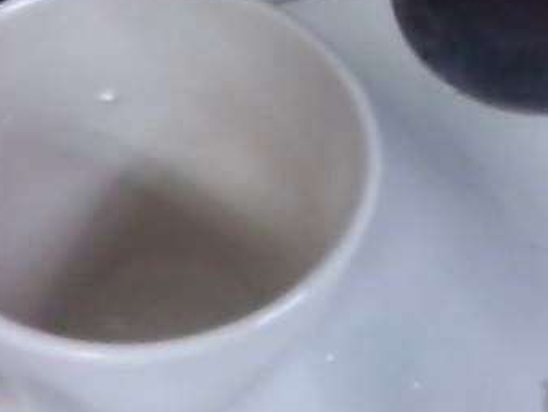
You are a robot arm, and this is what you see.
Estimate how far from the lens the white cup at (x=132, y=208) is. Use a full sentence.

Seen from the camera, the white cup at (x=132, y=208) lies at a depth of 21.3 cm.

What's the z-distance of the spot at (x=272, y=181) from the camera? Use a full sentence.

The photo places the spot at (x=272, y=181) at a depth of 18.4 cm.

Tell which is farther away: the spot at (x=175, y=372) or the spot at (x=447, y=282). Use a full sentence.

Of the pair the spot at (x=175, y=372) and the spot at (x=447, y=282), the one farther out is the spot at (x=447, y=282).

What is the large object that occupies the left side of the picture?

A white cup

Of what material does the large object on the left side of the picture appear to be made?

It appears to be made of smooth, glazed ceramic.

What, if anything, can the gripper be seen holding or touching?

No gripper is clearly visible in the photo, so nothing can be seen being held or touched by it.

